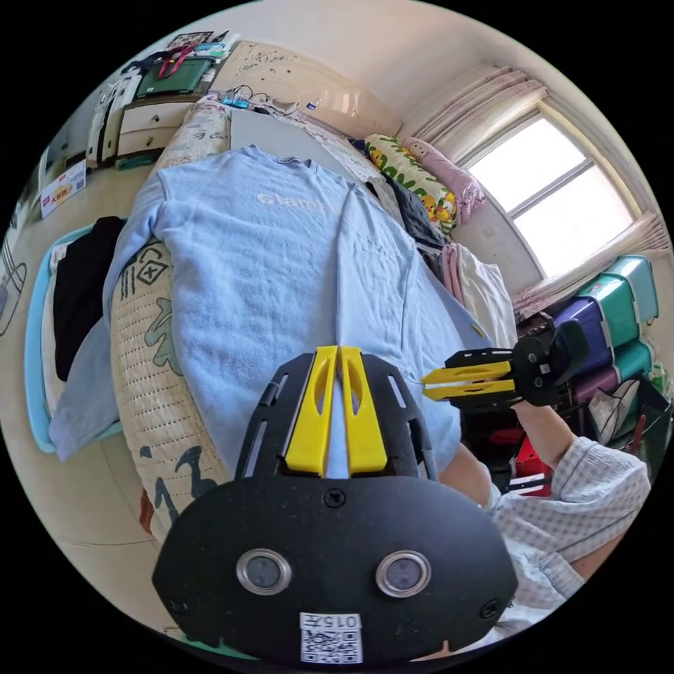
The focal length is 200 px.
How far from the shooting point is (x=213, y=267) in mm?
168

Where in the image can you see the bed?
(193, 144)

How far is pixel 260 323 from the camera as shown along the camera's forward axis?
0.18 metres

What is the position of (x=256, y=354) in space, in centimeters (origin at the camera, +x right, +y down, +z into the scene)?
(-7.1, 1.0, 16.2)

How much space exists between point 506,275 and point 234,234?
76.66 inches

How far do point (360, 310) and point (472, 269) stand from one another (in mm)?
501

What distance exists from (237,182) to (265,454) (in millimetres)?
394

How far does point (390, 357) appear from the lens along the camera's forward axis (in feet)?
0.83

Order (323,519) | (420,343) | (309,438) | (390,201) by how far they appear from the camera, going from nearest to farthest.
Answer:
(323,519) < (309,438) < (420,343) < (390,201)

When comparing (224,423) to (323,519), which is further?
(224,423)

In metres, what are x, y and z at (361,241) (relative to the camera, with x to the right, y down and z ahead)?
(0.043, -0.187, 0.336)

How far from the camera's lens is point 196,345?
0.442 feet

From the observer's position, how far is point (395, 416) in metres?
0.08

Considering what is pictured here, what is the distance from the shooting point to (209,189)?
0.21 metres

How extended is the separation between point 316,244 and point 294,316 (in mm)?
137

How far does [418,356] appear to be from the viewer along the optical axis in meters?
0.29

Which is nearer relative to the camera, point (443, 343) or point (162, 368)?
point (162, 368)

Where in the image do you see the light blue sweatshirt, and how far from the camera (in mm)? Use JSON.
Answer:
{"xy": [281, 253], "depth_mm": 230}

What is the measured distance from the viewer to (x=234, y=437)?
12.7cm
